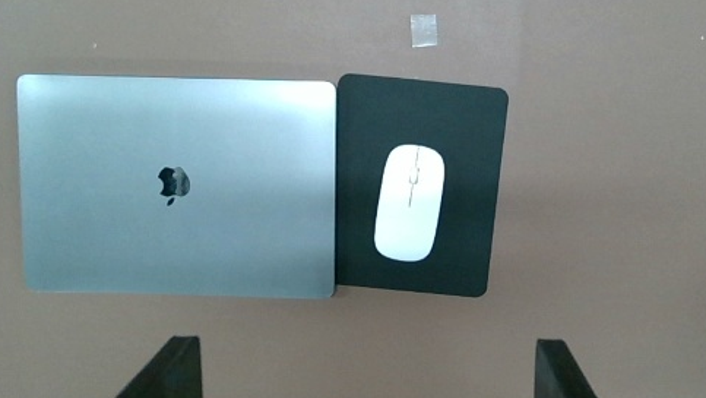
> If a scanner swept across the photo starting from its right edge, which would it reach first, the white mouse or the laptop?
the white mouse
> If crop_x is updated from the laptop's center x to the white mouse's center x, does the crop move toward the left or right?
right
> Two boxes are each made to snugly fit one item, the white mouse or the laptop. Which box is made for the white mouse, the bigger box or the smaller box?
the smaller box
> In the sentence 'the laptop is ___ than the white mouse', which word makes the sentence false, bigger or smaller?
smaller
